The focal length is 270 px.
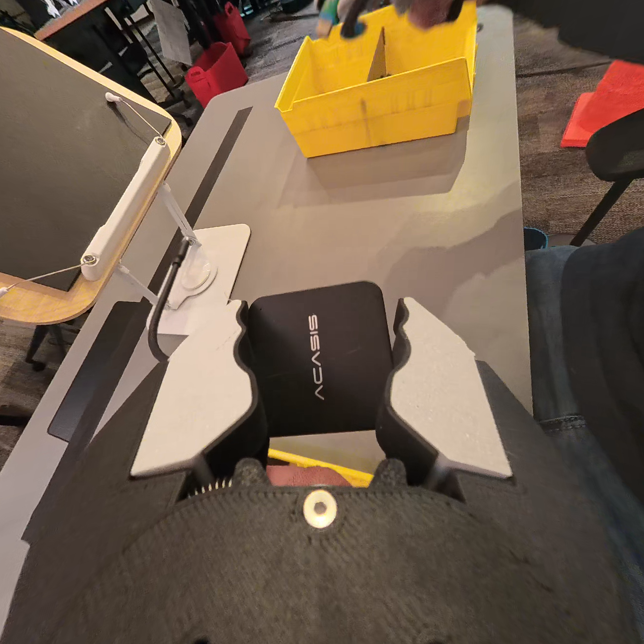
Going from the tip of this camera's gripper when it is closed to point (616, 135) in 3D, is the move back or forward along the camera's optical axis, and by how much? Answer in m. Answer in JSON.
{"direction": "forward", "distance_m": 0.126}

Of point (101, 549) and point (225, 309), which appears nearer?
point (101, 549)

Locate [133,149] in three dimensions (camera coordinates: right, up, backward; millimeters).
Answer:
(-245, 223, -350)

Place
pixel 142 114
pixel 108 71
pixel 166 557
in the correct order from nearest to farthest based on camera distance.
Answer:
pixel 166 557
pixel 142 114
pixel 108 71

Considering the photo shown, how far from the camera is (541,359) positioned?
297mm

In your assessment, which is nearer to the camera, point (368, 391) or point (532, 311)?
point (368, 391)

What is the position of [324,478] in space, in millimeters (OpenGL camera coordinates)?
(1, -56, -96)

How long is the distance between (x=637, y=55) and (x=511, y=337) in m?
0.25

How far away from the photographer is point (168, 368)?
85 millimetres

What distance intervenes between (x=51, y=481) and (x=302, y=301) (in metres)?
0.57

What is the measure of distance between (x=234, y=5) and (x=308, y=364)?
443.0 centimetres

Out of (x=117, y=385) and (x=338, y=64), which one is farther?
(x=338, y=64)

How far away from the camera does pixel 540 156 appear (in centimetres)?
116.7

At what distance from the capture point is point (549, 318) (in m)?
0.31

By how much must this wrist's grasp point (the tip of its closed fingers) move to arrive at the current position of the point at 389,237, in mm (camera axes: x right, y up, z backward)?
(97, 112, -249)

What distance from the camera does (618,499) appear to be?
0.739 feet

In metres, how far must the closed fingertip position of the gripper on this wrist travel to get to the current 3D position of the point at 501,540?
0.11

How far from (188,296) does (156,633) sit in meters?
0.49

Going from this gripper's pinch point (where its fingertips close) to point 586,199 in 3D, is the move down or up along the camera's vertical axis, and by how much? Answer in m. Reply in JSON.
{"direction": "up", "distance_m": 0.454}

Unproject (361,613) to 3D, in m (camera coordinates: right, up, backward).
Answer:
(0.006, -0.041, -0.038)

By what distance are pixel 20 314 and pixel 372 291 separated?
0.36 meters

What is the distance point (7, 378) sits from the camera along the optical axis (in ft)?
5.89

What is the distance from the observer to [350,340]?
11.1 cm

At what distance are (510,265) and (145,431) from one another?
376 mm

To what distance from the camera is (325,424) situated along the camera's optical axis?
10.5cm

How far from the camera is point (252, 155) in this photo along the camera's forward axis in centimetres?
60.5

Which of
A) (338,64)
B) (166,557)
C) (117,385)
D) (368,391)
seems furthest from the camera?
(338,64)
